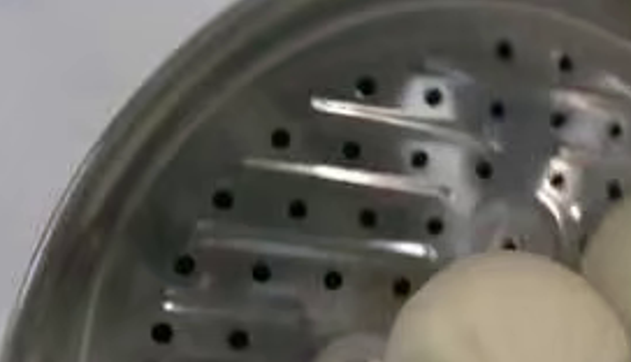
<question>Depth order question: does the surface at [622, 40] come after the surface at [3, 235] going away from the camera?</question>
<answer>Nope</answer>
